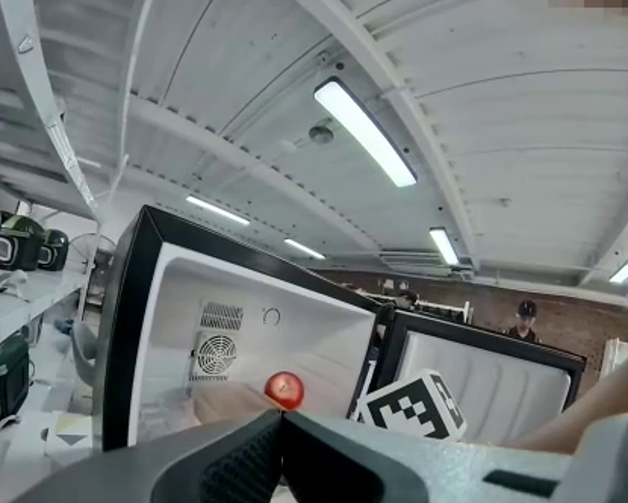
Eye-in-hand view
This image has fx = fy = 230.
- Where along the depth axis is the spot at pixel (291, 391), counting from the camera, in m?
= 0.374
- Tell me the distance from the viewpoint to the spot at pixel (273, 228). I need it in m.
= 4.664
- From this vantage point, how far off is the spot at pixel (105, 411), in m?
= 0.101
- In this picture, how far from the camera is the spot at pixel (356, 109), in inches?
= 57.9
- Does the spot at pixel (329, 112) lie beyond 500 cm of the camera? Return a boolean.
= false
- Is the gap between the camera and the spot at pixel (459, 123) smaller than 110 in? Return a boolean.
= true
